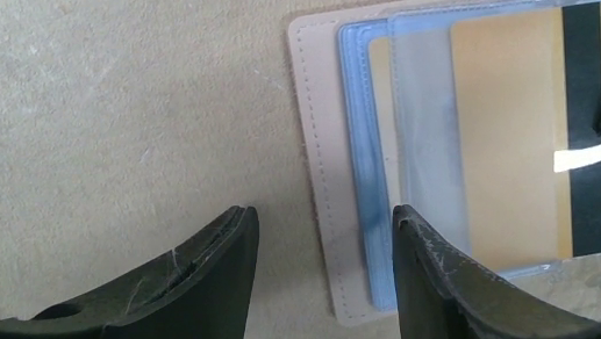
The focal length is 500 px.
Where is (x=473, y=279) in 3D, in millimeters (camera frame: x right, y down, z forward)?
(31, 19, 87)

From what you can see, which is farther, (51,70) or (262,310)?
(262,310)

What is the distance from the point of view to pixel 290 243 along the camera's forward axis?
0.542 ft

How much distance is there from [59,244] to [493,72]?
139 mm

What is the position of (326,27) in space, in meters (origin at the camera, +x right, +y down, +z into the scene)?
(0.008, -0.043, 0.148)

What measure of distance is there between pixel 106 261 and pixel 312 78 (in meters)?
0.082

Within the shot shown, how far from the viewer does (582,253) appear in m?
0.167

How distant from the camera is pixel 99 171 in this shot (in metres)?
0.149

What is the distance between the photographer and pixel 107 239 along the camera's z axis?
0.508 ft

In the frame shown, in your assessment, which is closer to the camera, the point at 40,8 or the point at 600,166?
the point at 40,8

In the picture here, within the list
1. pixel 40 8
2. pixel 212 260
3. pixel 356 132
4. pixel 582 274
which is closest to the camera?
pixel 212 260

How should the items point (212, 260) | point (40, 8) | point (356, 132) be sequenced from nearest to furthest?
point (212, 260) < point (40, 8) < point (356, 132)

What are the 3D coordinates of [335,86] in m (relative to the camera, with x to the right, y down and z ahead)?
(0.011, -0.026, 0.153)

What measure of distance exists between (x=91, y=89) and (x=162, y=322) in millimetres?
89

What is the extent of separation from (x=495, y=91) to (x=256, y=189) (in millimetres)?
81

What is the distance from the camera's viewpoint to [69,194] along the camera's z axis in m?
0.149

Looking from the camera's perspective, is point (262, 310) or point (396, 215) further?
point (262, 310)

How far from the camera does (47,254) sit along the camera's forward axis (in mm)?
153

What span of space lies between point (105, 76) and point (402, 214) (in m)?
0.090

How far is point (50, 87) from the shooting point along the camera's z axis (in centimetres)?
14.0

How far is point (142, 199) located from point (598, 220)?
150 mm

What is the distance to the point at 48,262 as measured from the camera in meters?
0.154

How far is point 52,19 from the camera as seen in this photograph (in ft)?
0.445
